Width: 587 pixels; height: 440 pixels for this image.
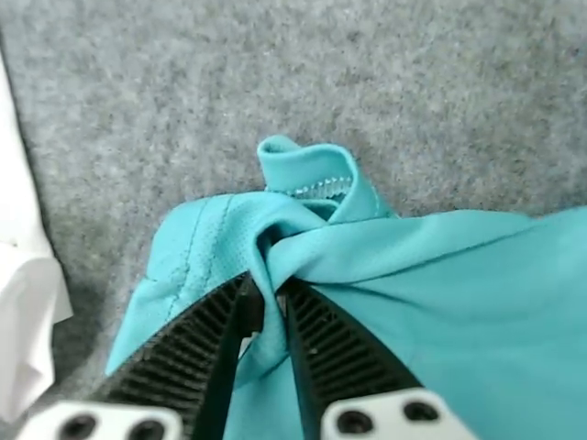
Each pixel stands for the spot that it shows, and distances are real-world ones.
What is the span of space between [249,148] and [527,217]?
0.087 meters

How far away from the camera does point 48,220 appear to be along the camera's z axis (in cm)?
13.6

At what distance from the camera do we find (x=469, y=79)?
0.440ft

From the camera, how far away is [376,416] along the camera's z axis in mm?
72

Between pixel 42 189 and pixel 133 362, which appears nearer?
pixel 133 362

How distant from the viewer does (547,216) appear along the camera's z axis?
0.441 feet

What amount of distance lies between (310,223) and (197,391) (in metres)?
0.057

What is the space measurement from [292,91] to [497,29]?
69mm

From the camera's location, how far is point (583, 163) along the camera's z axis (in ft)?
0.440

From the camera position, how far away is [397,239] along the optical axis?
0.404ft

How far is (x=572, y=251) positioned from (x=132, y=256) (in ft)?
0.442

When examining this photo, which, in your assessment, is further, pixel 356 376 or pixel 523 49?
pixel 523 49

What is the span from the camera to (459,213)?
4.89 inches

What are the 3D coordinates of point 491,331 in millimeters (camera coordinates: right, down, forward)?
(63, 35, 126)

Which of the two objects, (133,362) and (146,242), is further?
(146,242)

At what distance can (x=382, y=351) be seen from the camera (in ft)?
0.300

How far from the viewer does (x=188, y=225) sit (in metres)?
0.127

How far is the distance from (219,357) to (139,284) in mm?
50

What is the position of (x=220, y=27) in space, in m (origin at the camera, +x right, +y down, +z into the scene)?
(-0.020, -0.060, 0.134)

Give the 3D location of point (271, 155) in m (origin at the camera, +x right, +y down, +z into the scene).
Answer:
(-0.004, -0.018, 0.126)

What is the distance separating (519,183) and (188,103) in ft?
0.359
